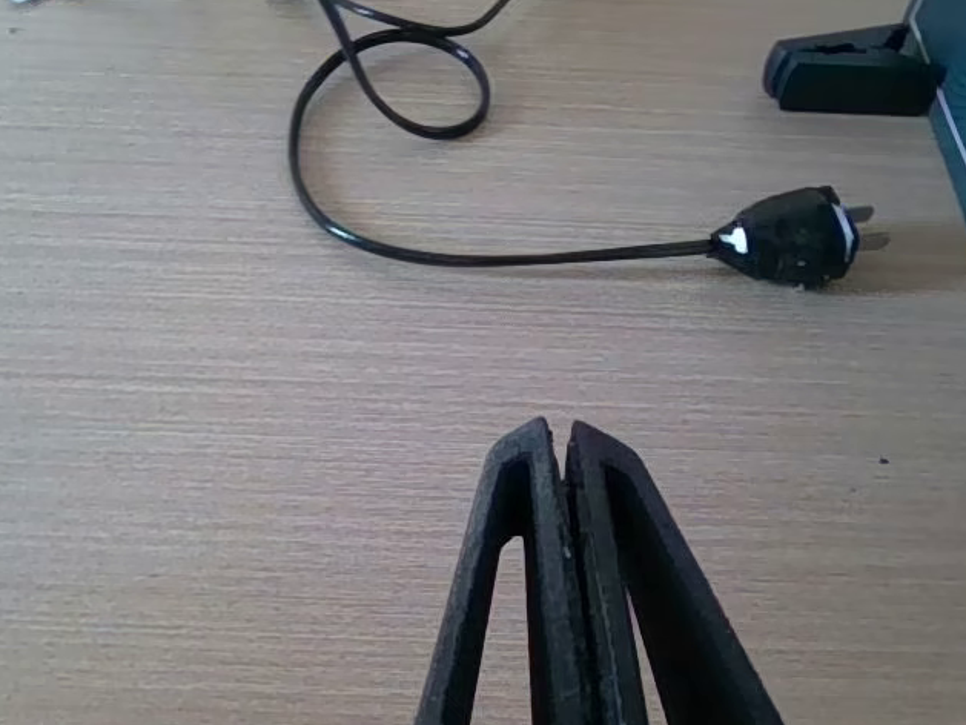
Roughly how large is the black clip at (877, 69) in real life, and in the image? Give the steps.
Actual span ≈ 6.4 cm
Edges: (765, 69), (942, 69)
Span in the image = 942 - 765 = 177 px
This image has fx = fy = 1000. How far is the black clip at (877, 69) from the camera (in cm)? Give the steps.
Depth = focal length · actual span / span in the image = 1000 · 6.4 / 177 = 36.2 cm
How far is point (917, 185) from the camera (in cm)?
35.3
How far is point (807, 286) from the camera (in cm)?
32.3
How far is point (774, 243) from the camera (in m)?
0.310
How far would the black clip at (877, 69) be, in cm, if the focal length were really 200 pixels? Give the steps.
Depth = focal length · actual span / span in the image = 200 · 6.4 / 177 = 7.2 cm
